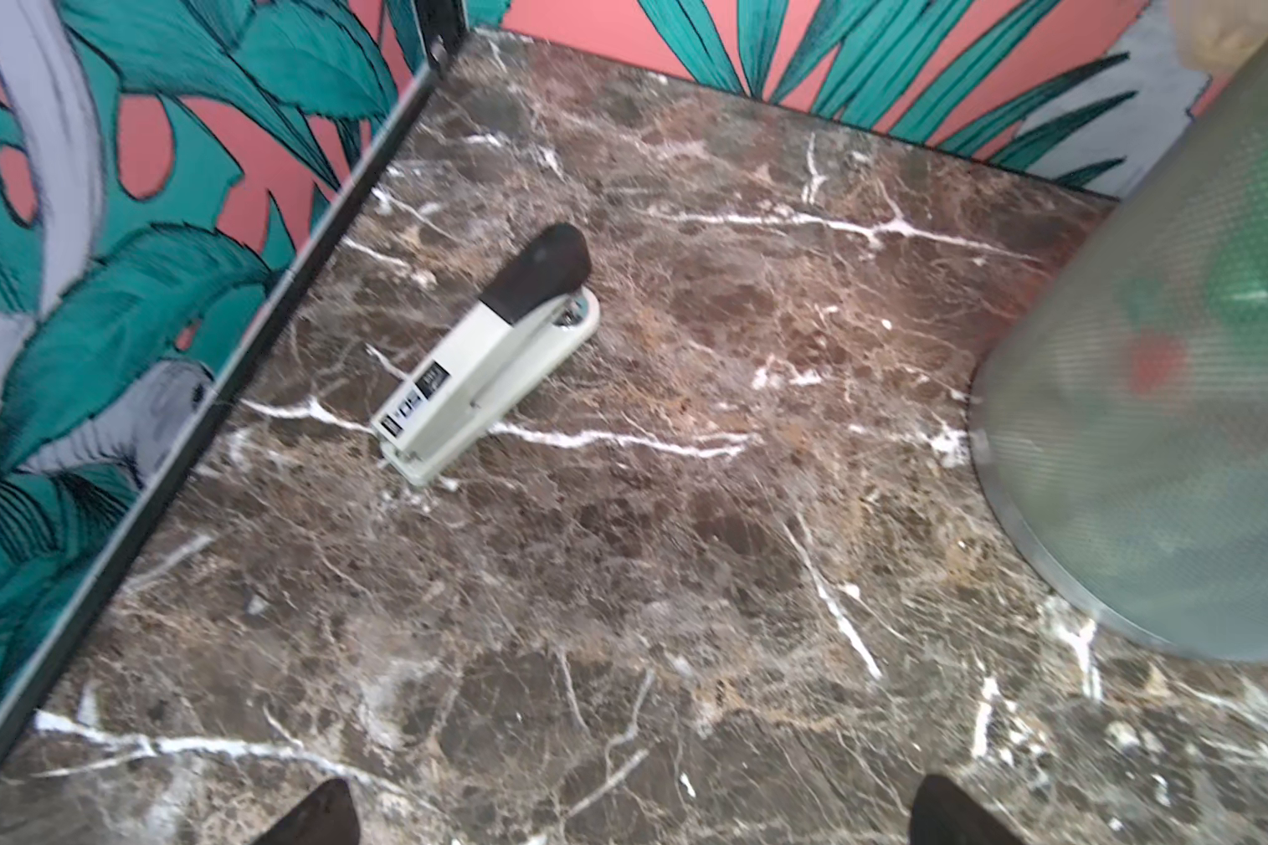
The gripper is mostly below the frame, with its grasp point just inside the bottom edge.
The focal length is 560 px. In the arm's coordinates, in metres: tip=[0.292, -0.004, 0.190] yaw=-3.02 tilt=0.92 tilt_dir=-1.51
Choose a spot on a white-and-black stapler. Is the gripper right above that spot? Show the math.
White-and-black stapler: at (485, 356)
Spot straight below the gripper: (592, 789)
Error right in the image ≈ -0.060 m
Error up in the image ≈ 0.185 m
Image right, in the arm's axes = (cos(yaw), sin(yaw)) = (cos(-3.02), sin(-3.02)) = (-0.993, -0.121)
Image up, in the arm's axes = (-sin(yaw), cos(yaw)) = (0.121, -0.993)
Move = error right × image right + error up × image up = -0.060 × (-0.993, -0.121) + 0.185 × (0.121, -0.993) = (0.082, -0.176) m
Target = tip + move = (0.292, -0.004) + (0.082, -0.176) = (0.374, -0.180) m
Length of the move = √(0.082² + (-0.176)²) = 0.194 m
Lined up (within 0.02 m)? 0.194 ≥ 0.02, so no
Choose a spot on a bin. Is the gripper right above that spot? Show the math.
Bin: at (1232, 391)
Spot straight below the gripper: (592, 789)
Error right in the image ≈ 0.236 m
Error up in the image ≈ 0.126 m
Image right, in the arm's axes = (cos(yaw), sin(yaw)) = (cos(-3.02), sin(-3.02)) = (-0.993, -0.121)
Image up, in the arm's axes = (-sin(yaw), cos(yaw)) = (0.121, -0.993)
Move = error right × image right + error up × image up = 0.236 × (-0.993, -0.121) + 0.126 × (0.121, -0.993) = (-0.219, -0.154) m
Target = tip + move = (0.292, -0.004) + (-0.219, -0.154) = (0.073, -0.158) m
Length of the move = √((-0.219)² + (-0.154)²) = 0.268 m
Lined up (within 0.02 m)? 0.268 ≥ 0.02, so no
